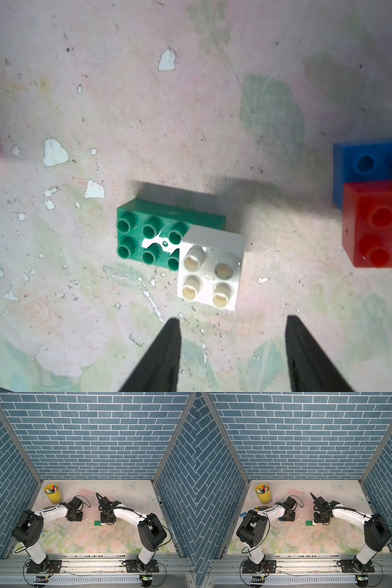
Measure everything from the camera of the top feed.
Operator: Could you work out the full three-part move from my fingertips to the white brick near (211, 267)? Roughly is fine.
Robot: Seen from the gripper's frame, the fingertips reach the white brick near (211, 267) by moving 8 millimetres left, 9 millimetres up and 21 millimetres forward.
